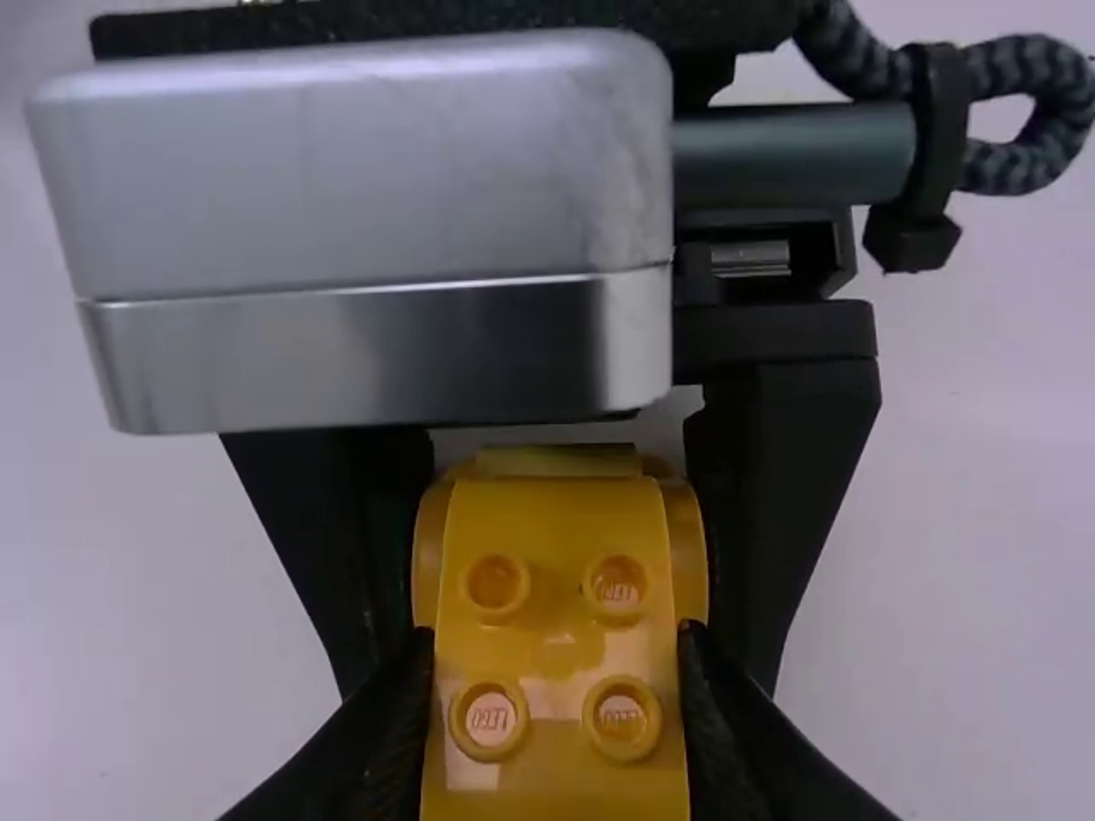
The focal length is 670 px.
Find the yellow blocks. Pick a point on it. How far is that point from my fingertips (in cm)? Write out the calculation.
Where the fingertips would meet: at (554, 664), depth ≈ 9.5 cm
Yellow blocks: at (560, 659), depth ≈ 8.4 cm
Ahead = object depth − fingertip depth = 8.4 − 9.5 = -1.1 cm
Right of the fingertips ≈ 0.1 cm
Down from the fingertips ≈ -0.5 cm
Total distance = √(ahead² + right² + down²) = √((-1.1)² + 0.1² + (-0.5)²) = 1.2 cm
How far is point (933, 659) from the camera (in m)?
0.14
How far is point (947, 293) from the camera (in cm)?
19.2
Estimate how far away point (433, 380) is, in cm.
6.1
